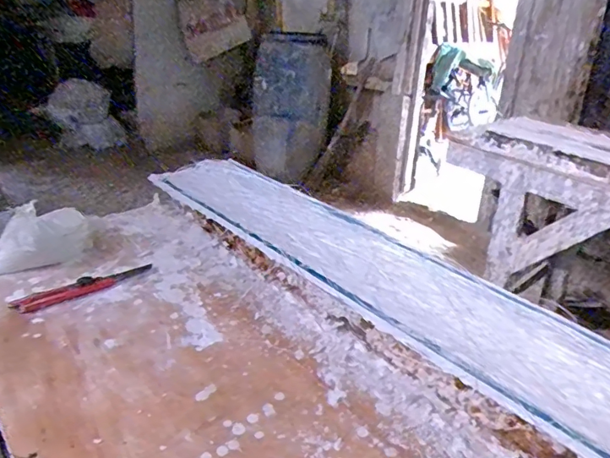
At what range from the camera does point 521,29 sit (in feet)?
7.250

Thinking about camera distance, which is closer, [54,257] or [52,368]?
[52,368]

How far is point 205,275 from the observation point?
78.5 centimetres

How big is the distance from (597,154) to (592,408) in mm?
1038

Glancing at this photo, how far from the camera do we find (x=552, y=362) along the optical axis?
1.840ft

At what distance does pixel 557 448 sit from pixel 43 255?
713 millimetres

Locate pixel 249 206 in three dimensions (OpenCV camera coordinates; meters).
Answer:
(-0.100, -0.041, 0.905)

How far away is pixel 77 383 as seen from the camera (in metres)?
0.561

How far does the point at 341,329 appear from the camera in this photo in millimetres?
675

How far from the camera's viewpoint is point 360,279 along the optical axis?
69.7 cm

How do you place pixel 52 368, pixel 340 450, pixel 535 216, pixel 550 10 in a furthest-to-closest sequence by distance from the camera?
pixel 550 10, pixel 535 216, pixel 52 368, pixel 340 450

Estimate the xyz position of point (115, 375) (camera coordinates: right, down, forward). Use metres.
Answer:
(-0.219, 0.169, 0.578)

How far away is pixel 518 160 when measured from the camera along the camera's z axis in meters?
1.415

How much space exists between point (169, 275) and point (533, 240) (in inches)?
43.77

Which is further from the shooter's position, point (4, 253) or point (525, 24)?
point (525, 24)

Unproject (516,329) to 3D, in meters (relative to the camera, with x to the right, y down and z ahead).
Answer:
(0.253, 0.120, 0.605)

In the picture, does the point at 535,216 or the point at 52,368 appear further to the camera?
the point at 535,216

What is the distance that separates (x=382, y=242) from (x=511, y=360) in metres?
0.272

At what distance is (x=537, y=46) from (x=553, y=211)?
1.075m

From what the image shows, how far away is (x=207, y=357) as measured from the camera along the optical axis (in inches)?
24.31

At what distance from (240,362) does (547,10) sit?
2.105 meters

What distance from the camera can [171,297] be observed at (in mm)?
726

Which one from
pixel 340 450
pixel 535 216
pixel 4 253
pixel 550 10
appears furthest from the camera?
pixel 550 10
